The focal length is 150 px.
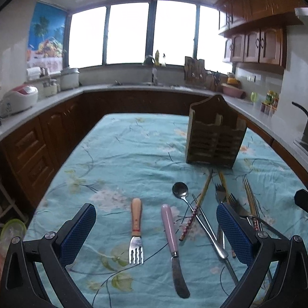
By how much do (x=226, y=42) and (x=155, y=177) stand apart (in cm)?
196.1

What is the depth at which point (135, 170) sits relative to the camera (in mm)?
265

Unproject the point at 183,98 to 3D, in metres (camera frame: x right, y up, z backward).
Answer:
(0.253, 0.486, -1.224)

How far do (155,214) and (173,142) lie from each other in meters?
0.210

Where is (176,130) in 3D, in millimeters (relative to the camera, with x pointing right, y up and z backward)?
(66, 68, -429)

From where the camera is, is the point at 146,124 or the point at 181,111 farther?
the point at 181,111

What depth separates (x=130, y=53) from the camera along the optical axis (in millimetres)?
1530

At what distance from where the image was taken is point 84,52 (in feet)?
4.691

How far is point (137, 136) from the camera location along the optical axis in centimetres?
37.9

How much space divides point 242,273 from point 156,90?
4.291 ft

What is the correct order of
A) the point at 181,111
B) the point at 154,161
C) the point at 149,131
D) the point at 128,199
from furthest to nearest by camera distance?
the point at 181,111, the point at 149,131, the point at 154,161, the point at 128,199

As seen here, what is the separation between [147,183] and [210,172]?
127 mm

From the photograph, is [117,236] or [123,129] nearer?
[117,236]

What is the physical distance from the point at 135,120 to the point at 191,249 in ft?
1.358

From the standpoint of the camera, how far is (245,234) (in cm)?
6.0

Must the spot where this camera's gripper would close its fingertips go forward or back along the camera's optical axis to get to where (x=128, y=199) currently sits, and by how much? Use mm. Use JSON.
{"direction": "forward", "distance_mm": 79}

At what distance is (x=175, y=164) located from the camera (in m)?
0.288

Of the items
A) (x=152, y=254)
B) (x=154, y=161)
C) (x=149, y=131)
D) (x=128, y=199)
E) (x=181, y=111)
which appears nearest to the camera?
(x=152, y=254)

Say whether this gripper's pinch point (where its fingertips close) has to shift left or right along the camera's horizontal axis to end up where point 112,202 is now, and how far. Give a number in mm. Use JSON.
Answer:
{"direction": "left", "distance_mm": 62}

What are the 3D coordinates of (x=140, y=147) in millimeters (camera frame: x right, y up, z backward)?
(-29, 16, -335)

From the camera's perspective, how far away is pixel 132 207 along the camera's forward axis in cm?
19.3

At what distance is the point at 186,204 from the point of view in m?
0.205

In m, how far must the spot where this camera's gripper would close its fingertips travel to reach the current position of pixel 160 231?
0.065

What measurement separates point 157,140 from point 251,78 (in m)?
1.599

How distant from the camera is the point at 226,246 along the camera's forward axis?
144 mm

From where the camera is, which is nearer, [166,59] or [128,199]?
[128,199]

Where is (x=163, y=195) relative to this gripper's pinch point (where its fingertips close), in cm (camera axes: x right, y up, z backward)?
(1.3, -2.1, -9.0)
